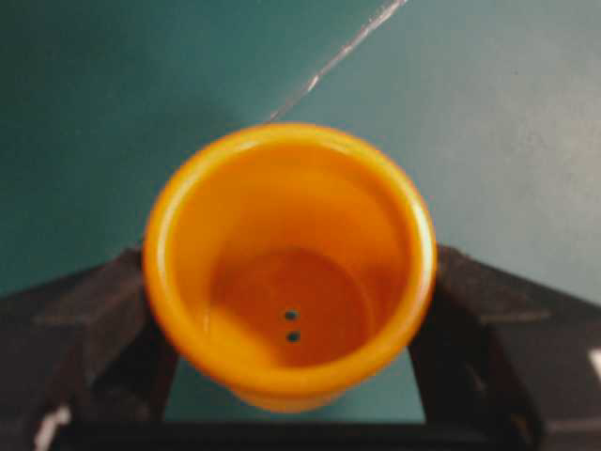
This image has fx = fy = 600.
Input: Need depth of the spot at pixel column 150, row 132 from the camera. Roughly is fine. Use a full sentence.
Output: The camera's distance to the spot at pixel column 150, row 132 comes out to 189 millimeters.
Input: Which is farther away in this picture, the spot at pixel column 261, row 232 or the spot at pixel column 85, row 195? Use a full sentence.
Output: Between the spot at pixel column 261, row 232 and the spot at pixel column 85, row 195, the one lying at greater depth is the spot at pixel column 85, row 195.
Input: What is the distance between the camera and the spot at pixel column 253, row 194? Roughly is fine. Use a full sentence.
Output: From where the picture was taken, the spot at pixel column 253, row 194 is about 140 millimeters away.
Input: Tell me how far into the scene the spot at pixel column 377, row 358 sits, measured from the camera. Roughly is fine. Use a full sentence.
Output: The spot at pixel column 377, row 358 sits 106 millimeters from the camera.
Input: How far does the camera sit from the spot at pixel column 252, row 379? Roughly is fine. Use a full sentence.
Output: The spot at pixel column 252, row 379 has a depth from the camera of 104 millimeters.
